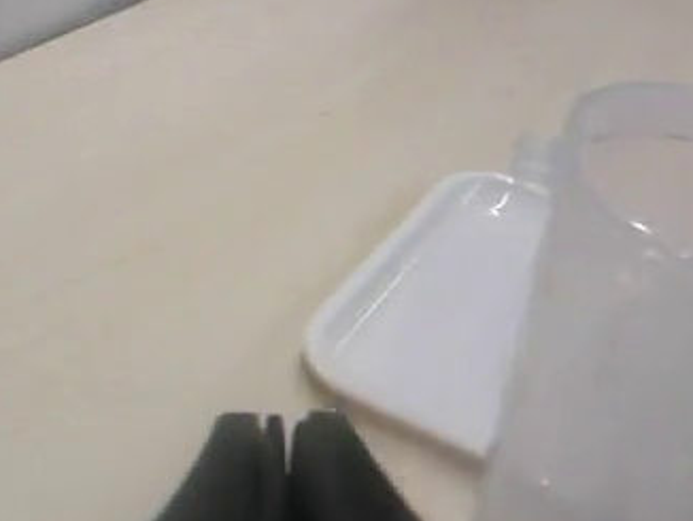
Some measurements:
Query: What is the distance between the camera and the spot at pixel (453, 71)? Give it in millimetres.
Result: 637 millimetres
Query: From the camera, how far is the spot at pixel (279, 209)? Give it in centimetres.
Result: 48.0 centimetres
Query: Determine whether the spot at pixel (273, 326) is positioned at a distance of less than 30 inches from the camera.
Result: yes
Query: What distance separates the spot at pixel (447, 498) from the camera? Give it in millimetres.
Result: 347 millimetres
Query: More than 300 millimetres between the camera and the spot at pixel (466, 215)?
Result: yes
